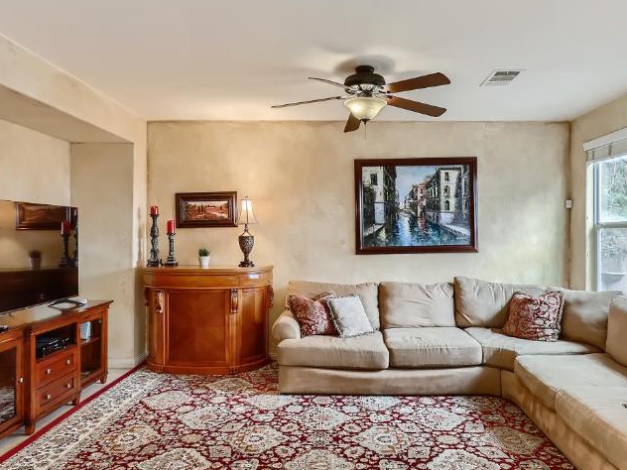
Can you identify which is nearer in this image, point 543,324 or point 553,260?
point 543,324

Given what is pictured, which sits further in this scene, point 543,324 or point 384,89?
point 543,324

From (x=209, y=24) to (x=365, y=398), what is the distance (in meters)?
3.01

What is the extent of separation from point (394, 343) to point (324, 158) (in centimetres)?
219

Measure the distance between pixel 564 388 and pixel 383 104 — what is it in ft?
7.28

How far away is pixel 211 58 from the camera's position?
3186 millimetres

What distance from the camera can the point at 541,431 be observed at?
10.0 ft

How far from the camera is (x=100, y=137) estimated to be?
4475mm

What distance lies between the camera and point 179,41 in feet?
9.50

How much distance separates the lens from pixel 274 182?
16.5ft

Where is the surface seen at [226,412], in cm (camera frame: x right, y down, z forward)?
(-66, 137, 354)

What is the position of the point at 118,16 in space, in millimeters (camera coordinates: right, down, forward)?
(-1080, -1222, 2583)

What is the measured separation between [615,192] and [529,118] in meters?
1.17

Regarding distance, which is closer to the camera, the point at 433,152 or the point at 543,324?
the point at 543,324

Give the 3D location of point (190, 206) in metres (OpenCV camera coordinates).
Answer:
(-1.34, -0.31, 5.08)

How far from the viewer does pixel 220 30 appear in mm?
2728

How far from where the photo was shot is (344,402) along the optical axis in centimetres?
371

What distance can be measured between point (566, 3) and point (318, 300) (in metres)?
3.09

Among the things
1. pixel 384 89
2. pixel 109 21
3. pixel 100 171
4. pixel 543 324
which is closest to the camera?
pixel 109 21

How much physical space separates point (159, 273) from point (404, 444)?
9.28ft

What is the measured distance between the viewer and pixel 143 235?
4962 mm

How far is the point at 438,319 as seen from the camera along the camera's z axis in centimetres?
445

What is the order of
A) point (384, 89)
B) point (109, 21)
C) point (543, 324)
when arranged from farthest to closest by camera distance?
point (543, 324) → point (384, 89) → point (109, 21)
